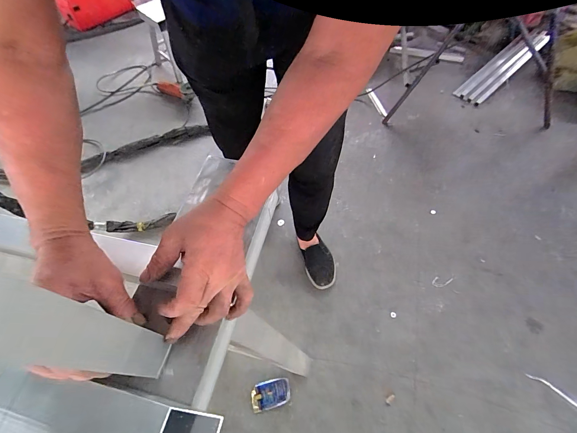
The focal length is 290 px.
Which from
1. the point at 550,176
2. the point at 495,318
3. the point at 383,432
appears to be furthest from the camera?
the point at 550,176

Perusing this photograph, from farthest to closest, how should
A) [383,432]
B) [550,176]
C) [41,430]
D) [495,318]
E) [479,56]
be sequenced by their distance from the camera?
[479,56] → [550,176] → [495,318] → [383,432] → [41,430]

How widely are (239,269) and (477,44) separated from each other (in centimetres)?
185.6

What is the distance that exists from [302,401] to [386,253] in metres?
0.56

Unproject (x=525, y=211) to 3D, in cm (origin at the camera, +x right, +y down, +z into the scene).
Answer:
(85.5, -1.7, 104.3)

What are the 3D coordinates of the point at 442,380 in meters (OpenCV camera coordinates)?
(0.461, 0.491, 0.865)

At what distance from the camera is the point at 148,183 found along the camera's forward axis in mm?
1294

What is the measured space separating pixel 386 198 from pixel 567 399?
0.79 metres

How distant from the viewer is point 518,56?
136.6cm

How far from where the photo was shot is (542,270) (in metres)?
1.02

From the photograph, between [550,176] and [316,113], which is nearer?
[316,113]

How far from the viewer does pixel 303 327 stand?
94.6 centimetres

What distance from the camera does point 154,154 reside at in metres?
1.36

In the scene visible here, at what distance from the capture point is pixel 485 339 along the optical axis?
924 millimetres

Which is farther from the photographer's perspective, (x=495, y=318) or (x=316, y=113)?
(x=495, y=318)

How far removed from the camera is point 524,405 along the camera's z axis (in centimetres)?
82.2

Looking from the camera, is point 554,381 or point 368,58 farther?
point 554,381

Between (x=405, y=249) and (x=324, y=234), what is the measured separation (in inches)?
11.83

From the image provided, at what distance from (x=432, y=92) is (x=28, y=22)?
5.258 feet

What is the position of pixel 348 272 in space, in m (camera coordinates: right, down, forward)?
(0.214, 0.198, 1.025)

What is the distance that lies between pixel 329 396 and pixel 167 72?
6.305 ft

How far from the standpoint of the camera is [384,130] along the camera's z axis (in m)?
1.33

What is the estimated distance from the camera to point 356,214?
45.06 inches
